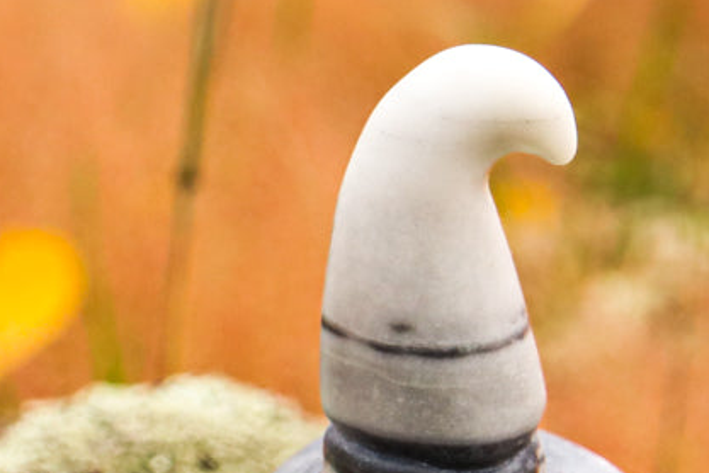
How much distance lies between the white stone hat tip near (439, 254) and the carved stone witch hat near (448, 455), point to point? Reply in plain English. Answer: ~1.7 centimeters
If I'm looking through this camera, how far away is the surface at (366, 359)? Reply in plain English. Answer: Its depth is about 16.6 centimeters.
Does the white stone hat tip near (439, 254) fall at a range of less than 22 centimeters from the camera? Reply YES or NO. Answer: YES.
